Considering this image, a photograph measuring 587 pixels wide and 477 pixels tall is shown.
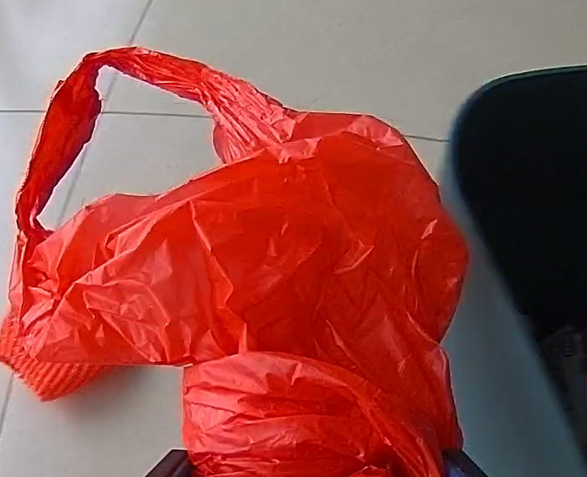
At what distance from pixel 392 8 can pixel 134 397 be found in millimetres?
528

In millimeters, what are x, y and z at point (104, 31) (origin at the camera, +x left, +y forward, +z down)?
(223, 688, -249)

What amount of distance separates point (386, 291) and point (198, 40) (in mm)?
603

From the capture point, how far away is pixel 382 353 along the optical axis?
0.432ft

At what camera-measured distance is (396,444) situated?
118mm

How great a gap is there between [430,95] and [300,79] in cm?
13.7

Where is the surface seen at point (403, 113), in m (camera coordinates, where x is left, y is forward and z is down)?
(-0.109, 0.616, -0.128)

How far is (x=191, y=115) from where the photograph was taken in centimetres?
61.2

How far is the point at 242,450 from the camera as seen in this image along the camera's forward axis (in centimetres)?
11.9

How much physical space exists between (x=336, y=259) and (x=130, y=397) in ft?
1.223

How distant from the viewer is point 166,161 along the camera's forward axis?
0.580 m

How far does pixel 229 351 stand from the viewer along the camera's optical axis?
12.6 centimetres

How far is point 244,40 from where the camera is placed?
0.673m

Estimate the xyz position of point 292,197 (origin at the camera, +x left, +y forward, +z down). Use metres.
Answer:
(0.000, 0.132, -0.009)

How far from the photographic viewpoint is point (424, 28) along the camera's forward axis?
692mm

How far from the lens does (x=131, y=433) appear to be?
1.456 ft
